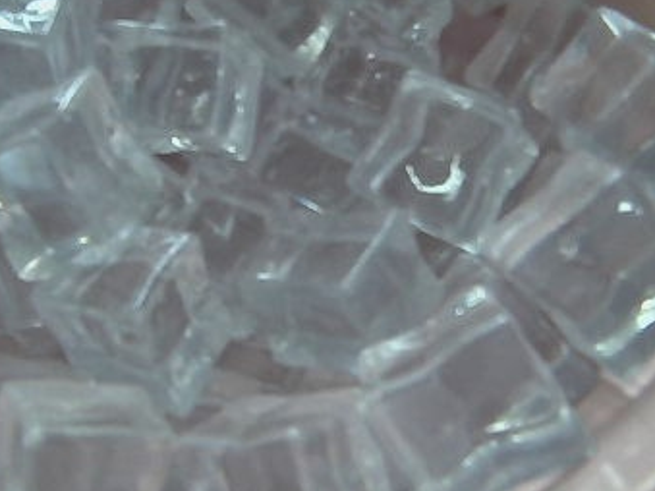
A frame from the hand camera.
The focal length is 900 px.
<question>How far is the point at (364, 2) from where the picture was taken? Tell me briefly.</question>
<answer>The point at (364, 2) lies at roughly 18.3 centimeters from the camera.</answer>
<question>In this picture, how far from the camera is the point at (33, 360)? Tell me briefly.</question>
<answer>In this image, the depth of the point at (33, 360) is roughly 15.7 centimeters.</answer>
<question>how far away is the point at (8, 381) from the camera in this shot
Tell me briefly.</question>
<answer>From where the picture was taken, the point at (8, 381) is about 14.0 centimeters away.</answer>
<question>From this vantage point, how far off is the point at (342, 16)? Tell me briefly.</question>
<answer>From the lens, the point at (342, 16) is about 18.2 centimeters away.</answer>
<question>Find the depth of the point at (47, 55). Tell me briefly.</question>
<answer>The estimated depth of the point at (47, 55) from the camera is 16.3 centimeters.</answer>
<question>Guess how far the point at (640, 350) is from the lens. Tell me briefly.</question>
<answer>The point at (640, 350) appears at a camera distance of 14.3 centimeters.</answer>
